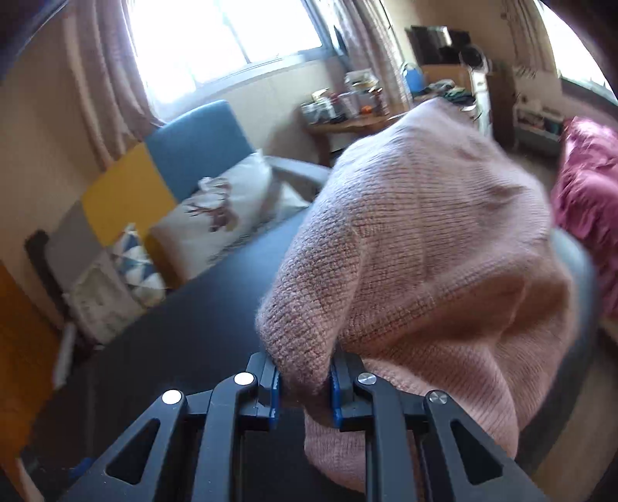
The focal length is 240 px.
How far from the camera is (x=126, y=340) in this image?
1.217 feet

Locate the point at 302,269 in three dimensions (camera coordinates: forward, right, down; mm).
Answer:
(89, -1, -1)

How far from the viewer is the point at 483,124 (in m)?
1.034

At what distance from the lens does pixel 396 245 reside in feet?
0.312

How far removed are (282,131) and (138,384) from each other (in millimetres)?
1252

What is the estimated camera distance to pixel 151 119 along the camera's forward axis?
693mm

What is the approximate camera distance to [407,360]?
0.321 ft

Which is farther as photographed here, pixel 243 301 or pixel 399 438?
pixel 243 301

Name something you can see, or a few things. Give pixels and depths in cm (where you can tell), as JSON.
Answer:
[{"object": "magenta cloth", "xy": [587, 193]}, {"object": "pink knitted sweater", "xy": [425, 247], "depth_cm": 9.7}]

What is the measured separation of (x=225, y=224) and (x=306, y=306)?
0.725 meters

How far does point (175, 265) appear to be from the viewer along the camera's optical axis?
0.753 metres

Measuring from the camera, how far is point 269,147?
3.694 ft

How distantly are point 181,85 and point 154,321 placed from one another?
1173mm

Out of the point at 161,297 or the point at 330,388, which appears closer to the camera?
the point at 330,388

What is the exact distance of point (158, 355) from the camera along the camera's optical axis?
0.312 metres

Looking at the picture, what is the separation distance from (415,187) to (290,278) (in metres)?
0.073

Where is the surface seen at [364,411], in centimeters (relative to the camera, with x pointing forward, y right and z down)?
(6.2, 1.8, 4.3)
